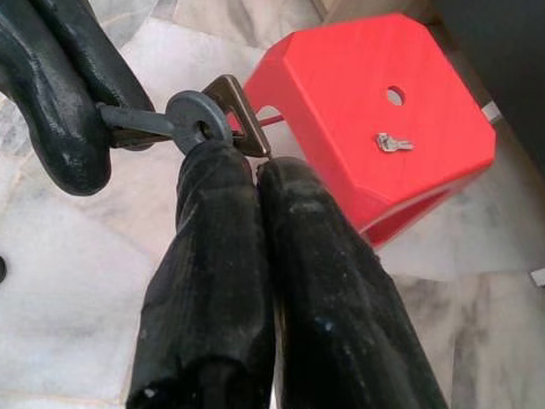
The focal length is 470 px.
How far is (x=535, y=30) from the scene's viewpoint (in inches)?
35.59

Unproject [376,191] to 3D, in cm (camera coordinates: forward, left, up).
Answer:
(54.8, -12.0, 1.5)

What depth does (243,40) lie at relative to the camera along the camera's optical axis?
1.090 metres

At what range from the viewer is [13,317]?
28.52 inches

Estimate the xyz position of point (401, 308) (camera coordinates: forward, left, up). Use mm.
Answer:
(64, -17, -14)

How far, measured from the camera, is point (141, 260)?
0.834m

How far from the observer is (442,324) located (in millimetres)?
1003

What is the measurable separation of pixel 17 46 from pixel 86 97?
20mm

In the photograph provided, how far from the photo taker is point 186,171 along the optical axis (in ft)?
0.295

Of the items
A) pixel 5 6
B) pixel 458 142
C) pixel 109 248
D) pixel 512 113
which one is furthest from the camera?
pixel 512 113

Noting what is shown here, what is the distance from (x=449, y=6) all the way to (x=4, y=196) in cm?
97.7

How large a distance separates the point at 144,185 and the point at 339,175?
46.7 cm

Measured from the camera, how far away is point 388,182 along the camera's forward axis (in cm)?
55.8

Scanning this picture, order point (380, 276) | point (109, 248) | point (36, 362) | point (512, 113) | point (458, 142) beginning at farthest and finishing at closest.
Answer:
point (512, 113) > point (109, 248) > point (36, 362) > point (458, 142) > point (380, 276)

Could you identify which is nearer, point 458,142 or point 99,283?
point 458,142

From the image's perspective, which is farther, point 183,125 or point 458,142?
point 458,142

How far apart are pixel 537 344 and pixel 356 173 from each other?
779 mm

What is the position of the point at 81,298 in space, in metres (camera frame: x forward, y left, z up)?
(0.773, 0.325, -0.160)

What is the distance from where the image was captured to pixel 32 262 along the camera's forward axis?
765 millimetres

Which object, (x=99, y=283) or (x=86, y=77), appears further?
(x=99, y=283)

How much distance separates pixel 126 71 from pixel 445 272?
3.396 ft

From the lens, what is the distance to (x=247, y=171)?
8.6 centimetres

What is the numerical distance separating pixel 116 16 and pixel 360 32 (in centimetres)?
62.8
